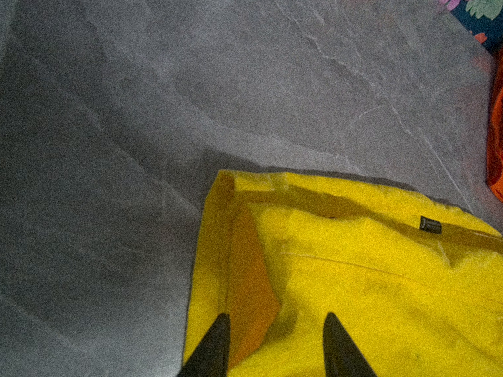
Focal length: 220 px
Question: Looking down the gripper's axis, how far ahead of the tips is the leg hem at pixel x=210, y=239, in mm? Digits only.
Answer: 46

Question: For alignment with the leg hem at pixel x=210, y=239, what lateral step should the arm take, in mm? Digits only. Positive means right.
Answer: -38

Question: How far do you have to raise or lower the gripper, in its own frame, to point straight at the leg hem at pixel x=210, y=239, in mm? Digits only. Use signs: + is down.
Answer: -10

